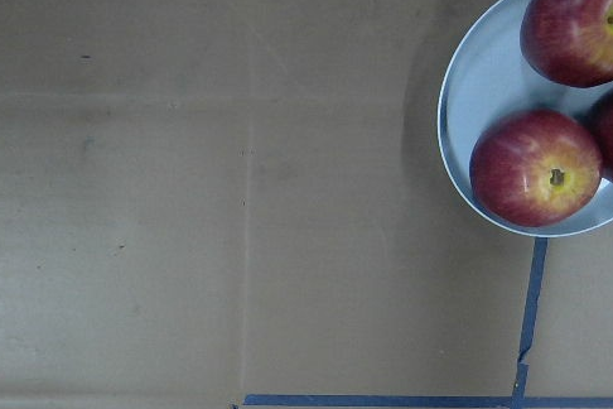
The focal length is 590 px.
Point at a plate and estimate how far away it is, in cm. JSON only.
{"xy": [468, 94], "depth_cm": 42.4}
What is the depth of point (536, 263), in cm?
46.2
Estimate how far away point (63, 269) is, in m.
0.456
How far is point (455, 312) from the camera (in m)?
0.470
